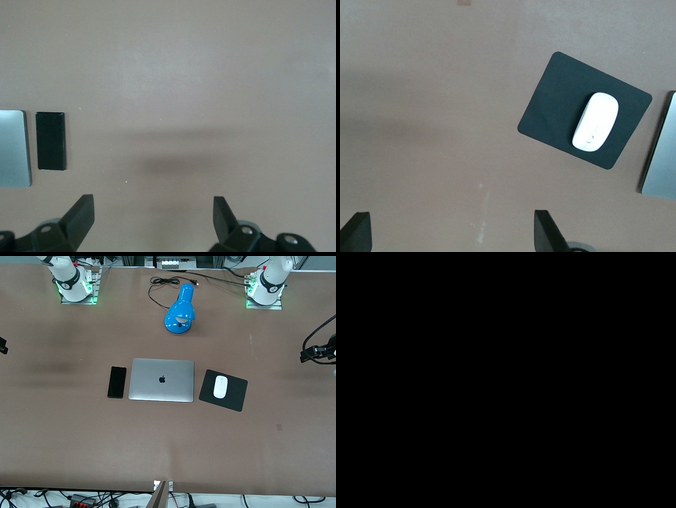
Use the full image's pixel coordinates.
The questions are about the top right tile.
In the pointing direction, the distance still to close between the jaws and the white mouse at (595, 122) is 33.2 cm.
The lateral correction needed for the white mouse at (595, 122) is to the right.
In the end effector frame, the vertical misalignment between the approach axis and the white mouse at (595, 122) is 1.4 cm up.
